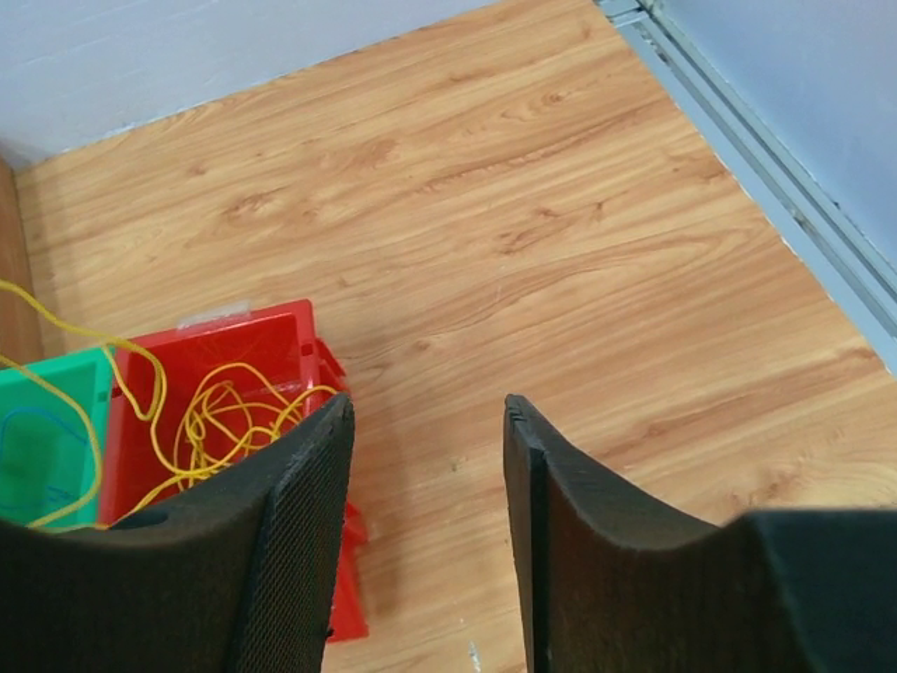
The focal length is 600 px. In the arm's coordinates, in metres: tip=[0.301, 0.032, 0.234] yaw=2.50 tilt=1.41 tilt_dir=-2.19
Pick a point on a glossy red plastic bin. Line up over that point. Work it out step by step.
Glossy red plastic bin: pixel (268, 340)
Spot straight below the gripper: (505, 568)
Offset right in the picture ≈ -0.131 m
Offset up in the picture ≈ 0.122 m
Picture right, in the arm's axes = (cos(yaw), sin(yaw)) = (cos(2.50), sin(2.50)) = (-0.801, 0.598)
Picture up, in the arm's axes = (-sin(yaw), cos(yaw)) = (-0.598, -0.801)
Move = offset right · picture right + offset up · picture up = -0.131 · (-0.801, 0.598) + 0.122 · (-0.598, -0.801) = (0.032, -0.176) m
Target = tip + move = (0.301, 0.032) + (0.032, -0.176) = (0.333, -0.144) m
Length of the move = √(0.032² + (-0.176)²) = 0.179 m
Already lined up (within 0.02 m)? 0.179 ≥ 0.02, so no
